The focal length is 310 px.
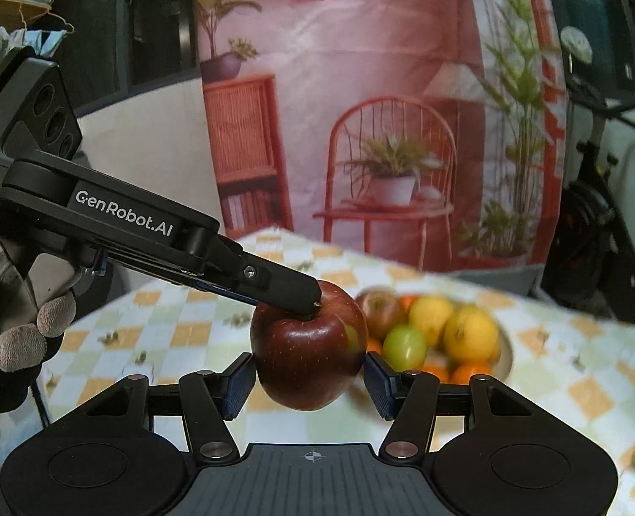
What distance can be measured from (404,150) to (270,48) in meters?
0.496

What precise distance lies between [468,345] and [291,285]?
0.212m

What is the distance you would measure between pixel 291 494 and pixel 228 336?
366 millimetres

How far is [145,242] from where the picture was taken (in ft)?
0.269

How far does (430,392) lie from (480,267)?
1.148m

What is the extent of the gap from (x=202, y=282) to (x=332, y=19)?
3.030 ft

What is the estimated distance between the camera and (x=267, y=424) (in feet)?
0.856

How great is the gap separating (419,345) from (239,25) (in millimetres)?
918

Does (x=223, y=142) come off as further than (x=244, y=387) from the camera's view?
Yes

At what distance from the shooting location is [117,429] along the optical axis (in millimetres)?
53

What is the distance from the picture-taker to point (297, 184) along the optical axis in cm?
91.7

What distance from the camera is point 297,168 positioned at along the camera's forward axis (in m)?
0.897

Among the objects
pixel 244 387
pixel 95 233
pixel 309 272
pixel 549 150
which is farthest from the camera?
pixel 549 150

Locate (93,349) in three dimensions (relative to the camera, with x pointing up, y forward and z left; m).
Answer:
(-0.127, 0.362, 0.328)

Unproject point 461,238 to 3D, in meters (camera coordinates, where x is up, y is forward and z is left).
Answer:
(0.076, 1.022, -0.503)

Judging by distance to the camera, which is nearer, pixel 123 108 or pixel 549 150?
pixel 549 150

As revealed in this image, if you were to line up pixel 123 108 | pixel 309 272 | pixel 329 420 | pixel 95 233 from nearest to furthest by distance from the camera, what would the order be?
1. pixel 95 233
2. pixel 329 420
3. pixel 309 272
4. pixel 123 108

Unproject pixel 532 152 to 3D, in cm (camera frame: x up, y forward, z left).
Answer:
(39.3, 89.0, -76.4)

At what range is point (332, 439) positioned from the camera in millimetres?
242

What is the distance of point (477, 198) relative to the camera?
0.964m

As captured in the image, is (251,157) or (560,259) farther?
(560,259)

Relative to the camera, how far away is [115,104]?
3.322 feet

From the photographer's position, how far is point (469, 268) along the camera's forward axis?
3.518 feet
